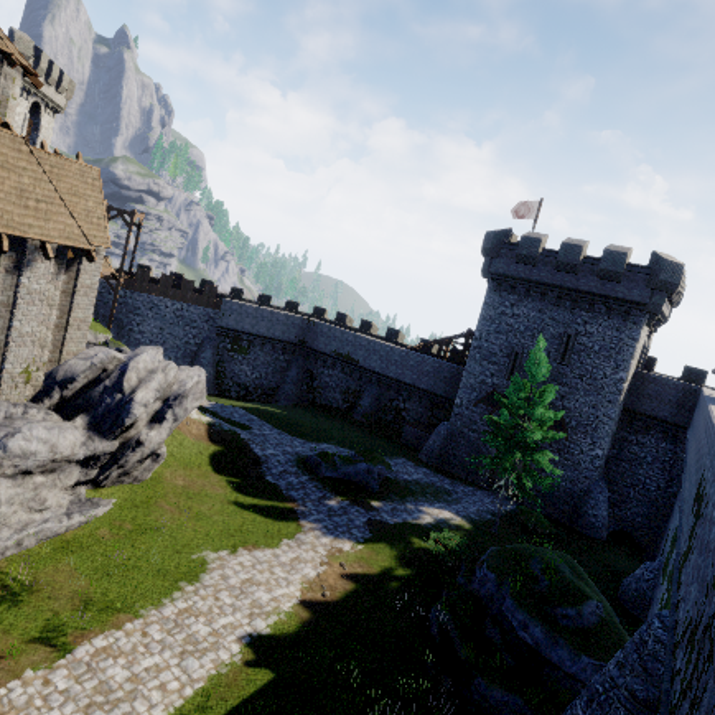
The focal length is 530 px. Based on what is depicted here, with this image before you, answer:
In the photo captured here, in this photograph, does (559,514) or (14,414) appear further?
(559,514)

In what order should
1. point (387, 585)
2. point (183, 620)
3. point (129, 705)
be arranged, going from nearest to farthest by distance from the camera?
point (129, 705), point (183, 620), point (387, 585)

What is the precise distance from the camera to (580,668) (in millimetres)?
16448

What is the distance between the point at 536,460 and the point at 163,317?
34.0 meters

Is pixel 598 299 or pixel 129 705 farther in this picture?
pixel 598 299

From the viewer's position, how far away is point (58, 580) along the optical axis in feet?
52.2

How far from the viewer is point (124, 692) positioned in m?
13.3

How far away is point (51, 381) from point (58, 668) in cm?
951

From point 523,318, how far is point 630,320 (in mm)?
6282

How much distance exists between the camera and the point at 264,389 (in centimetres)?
5005

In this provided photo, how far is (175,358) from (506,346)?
2917cm

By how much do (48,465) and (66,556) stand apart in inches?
115

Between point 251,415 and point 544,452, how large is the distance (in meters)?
19.8

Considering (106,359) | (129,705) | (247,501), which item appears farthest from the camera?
(247,501)

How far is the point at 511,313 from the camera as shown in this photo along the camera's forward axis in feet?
119

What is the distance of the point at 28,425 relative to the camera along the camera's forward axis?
652 inches

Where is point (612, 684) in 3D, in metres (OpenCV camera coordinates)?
(5.97, 7.66, 13.27)

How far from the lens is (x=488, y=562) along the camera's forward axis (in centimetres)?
2094

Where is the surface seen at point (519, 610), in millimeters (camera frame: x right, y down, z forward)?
(5081, 7923, 17473)

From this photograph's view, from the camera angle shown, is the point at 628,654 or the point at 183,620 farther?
the point at 183,620

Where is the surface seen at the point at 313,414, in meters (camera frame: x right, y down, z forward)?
(-3.66, 4.55, 43.51)

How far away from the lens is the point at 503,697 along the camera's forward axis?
1630 centimetres

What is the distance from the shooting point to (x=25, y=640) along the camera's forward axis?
13.8 metres
